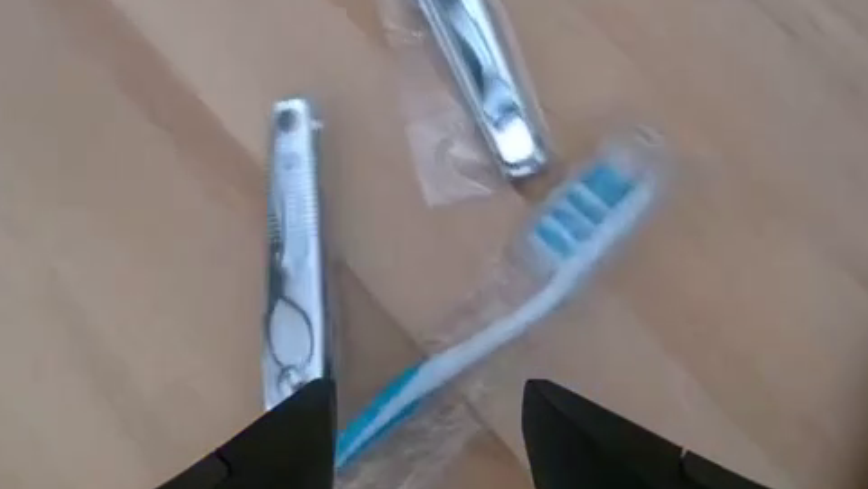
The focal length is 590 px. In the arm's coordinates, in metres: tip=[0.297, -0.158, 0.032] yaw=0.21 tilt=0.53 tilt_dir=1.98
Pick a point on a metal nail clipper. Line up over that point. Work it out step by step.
Metal nail clipper: pixel (296, 341)
Going straight down, the gripper lands at: (438, 409)
Offset right in the picture ≈ -0.033 m
Offset up in the picture ≈ 0.016 m
Picture right, in the arm's axes = (cos(yaw), sin(yaw)) = (cos(0.21), sin(0.21)) = (0.978, 0.208)
Picture up, in the arm's axes = (-sin(yaw), cos(yaw)) = (-0.208, 0.978)
Move = offset right · picture right + offset up · picture up = -0.033 · (0.978, 0.208) + 0.016 · (-0.208, 0.978) = (-0.036, 0.009) m
Goal = tip + move = (0.297, -0.158) + (-0.036, 0.009) = (0.261, -0.149) m
Distance to move = √((-0.036)² + 0.009²) = 0.037 m
Lined up already (within 0.02 m)? 0.037 ≥ 0.02, so no
